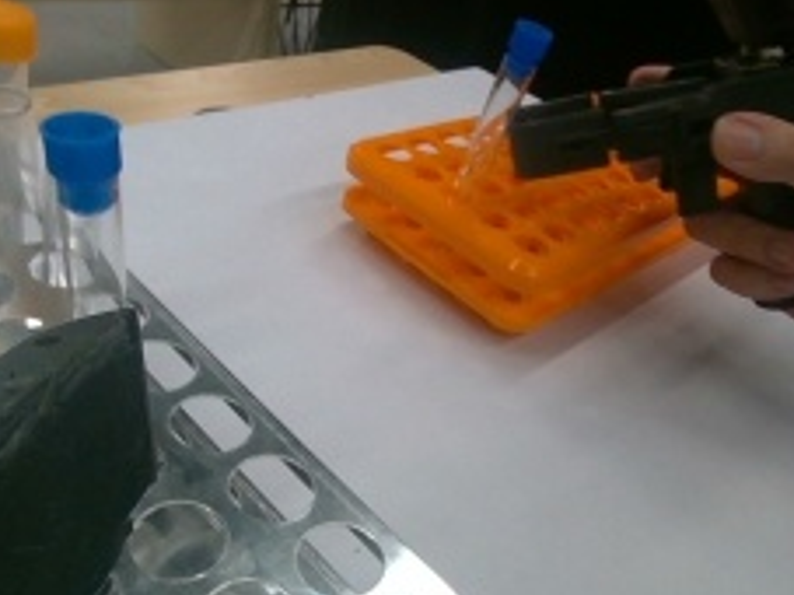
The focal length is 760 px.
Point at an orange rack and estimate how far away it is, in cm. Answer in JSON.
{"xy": [522, 246], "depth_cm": 34.6}
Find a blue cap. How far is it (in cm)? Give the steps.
Location: (82, 134)
Edges: (82, 113), (82, 211)
Size in the image = 211 - 113 = 98 px
Physical size: about 2.2 cm
Distance from the camera = focal length * physical size / size in the image = 760 * 2.2 / 98 = 17.1 cm
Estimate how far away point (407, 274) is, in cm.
38.2
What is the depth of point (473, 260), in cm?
33.8
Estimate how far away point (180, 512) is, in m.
0.157
